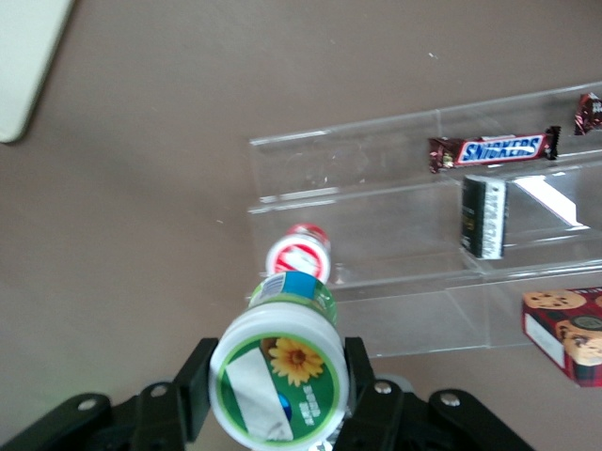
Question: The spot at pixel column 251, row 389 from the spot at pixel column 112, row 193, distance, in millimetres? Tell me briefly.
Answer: Roughly 471mm in a straight line.

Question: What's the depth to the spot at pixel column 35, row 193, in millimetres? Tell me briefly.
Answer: Looks like 525mm.

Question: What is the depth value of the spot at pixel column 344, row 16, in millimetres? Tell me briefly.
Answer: Its depth is about 443mm.

